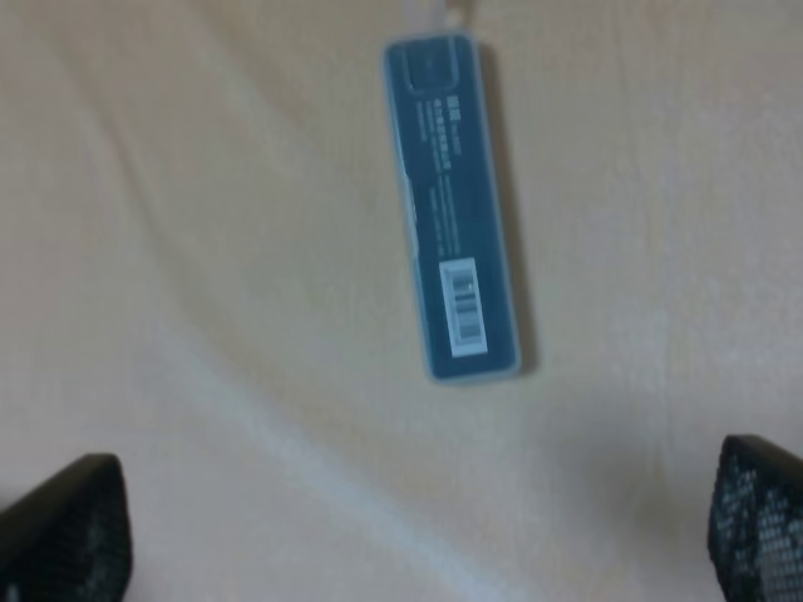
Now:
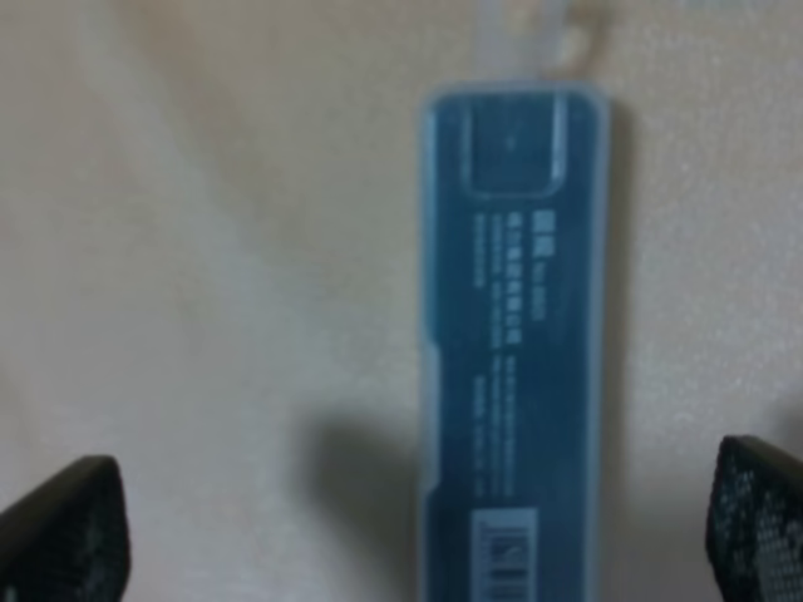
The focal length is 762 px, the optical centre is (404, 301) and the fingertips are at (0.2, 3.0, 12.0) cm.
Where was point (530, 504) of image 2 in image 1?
[470, 256]
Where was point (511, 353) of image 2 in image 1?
[446, 174]
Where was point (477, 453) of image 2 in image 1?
[437, 231]
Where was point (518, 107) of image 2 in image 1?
[430, 45]
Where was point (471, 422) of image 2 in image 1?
[431, 214]
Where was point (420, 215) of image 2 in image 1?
[388, 108]
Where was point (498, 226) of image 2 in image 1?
[429, 107]
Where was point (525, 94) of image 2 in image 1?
[432, 38]
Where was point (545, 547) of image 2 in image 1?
[481, 278]
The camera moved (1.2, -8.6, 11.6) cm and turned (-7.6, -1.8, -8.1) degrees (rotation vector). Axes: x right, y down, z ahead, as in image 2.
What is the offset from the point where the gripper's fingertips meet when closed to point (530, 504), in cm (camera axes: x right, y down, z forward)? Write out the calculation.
Match in image 1: (470, 256)
Lens distortion: small
Corrected for the turn = (470, 256) rotated by (7.6, 1.8, 8.1) degrees = (508, 165)
Disparity in y = 165 − 504 = -339 px
Pixels from centre = 165 − 301 = -136 px
Depth = (focal length × move down − pixels from centre × move ahead) ÷ disparity = (762 × (-8.6) − (-136) × 11.6) ÷ (-339) = (-6553.2 − (-1577.6)) ÷ (-339) = -4975.6 ÷ (-339) = 14.7 cm
Right of the camera = (x − centre x) × depth ÷ focal length = (530 − 404) × 14.7 ÷ 762 = 2.4 cm
Down from the camera = (y − centre y) × depth ÷ focal length = (504 − 301) × 14.7 ÷ 762 = 3.9 cm
From the fingertips = (right, down, depth) − fingertips = (2.4, 3.9, 14.7) − (0.2, 3.0, 12.0) = (2.2, 0.9, 2.7) cm
If I closed now, would that point be between the fingertips? no
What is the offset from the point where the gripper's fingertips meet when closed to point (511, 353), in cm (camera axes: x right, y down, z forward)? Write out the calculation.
Match in image 1: (446, 174)
Lens distortion: small
Corrected for the turn = (446, 174) rotated by (7.6, 1.8, 8.1) degrees = (497, 76)
Disparity in y = 76 − 353 = -277 px
Pixels from centre = 76 − 301 = -225 px
Depth = (focal length × move down − pixels from centre × move ahead) ÷ disparity = (762 × (-8.6) − (-225) × 11.6) ÷ (-277) = (-6553.2 − (-2610)) ÷ (-277) = -3943.2 ÷ (-277) = 14.2 cm
Right of the camera = (x − centre x) × depth ÷ focal length = (511 − 404) × 14.2 ÷ 762 = 2.0 cm
Down from the camera = (y − centre y) × depth ÷ focal length = (353 − 301) × 14.2 ÷ 762 = 1.0 cm
From the fingertips = (right, down, depth) − fingertips = (2.0, 1.0, 14.2) − (0.2, 3.0, 12.0) = (1.8, -2.0, 2.2) cm
If I closed now, would that point be between the fingertips? no
